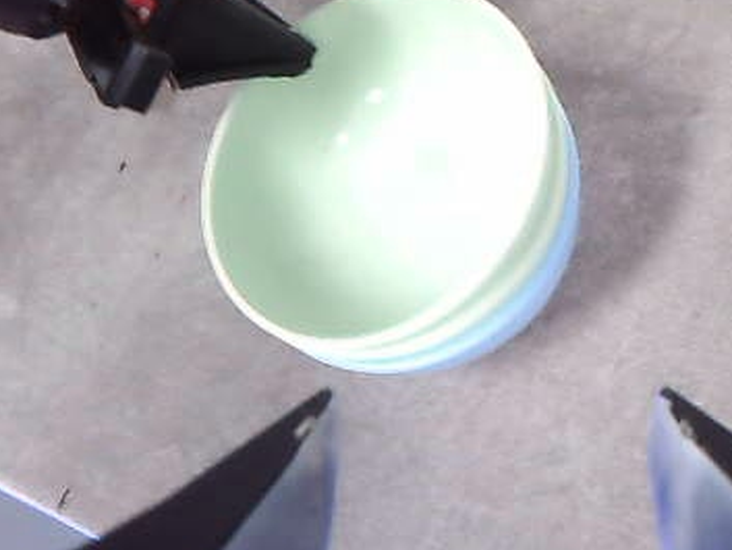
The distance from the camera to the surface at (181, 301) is 439 millimeters.
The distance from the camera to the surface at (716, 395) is 333 millimeters.
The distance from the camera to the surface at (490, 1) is 432 millimeters.
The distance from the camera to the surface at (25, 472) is 439 millimeters.
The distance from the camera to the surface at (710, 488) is 102 millimeters.
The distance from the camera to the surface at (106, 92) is 318 millimeters.
